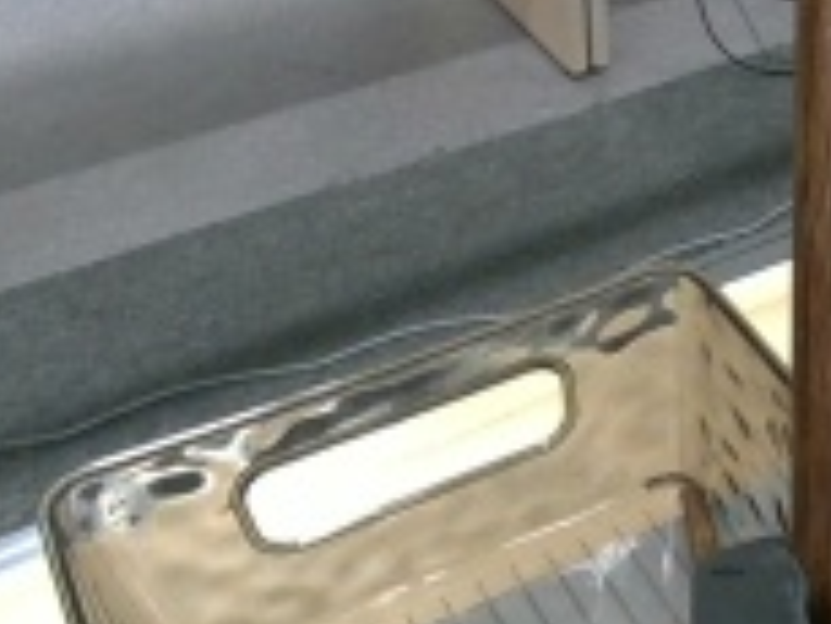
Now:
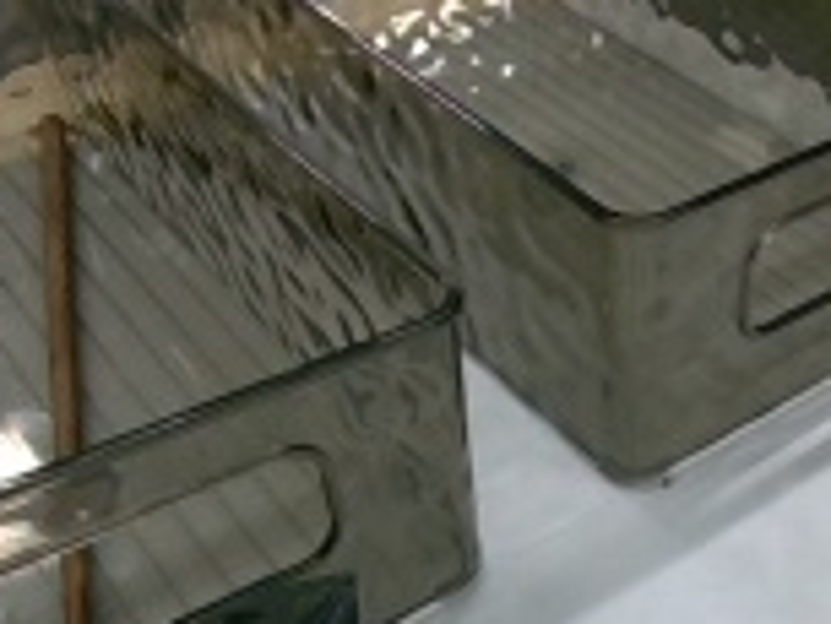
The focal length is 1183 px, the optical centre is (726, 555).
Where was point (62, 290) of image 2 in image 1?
out of view
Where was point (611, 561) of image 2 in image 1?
out of view
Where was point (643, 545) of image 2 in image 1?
out of view
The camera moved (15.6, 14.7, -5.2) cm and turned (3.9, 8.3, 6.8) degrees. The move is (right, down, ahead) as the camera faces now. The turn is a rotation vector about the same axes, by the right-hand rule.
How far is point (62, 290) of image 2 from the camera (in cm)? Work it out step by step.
In image 1: out of view, so can't triangulate
Depth by eye ≈ 32.3 cm
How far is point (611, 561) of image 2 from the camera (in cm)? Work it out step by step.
In image 1: out of view, so can't triangulate
Depth by eye ≈ 27.8 cm
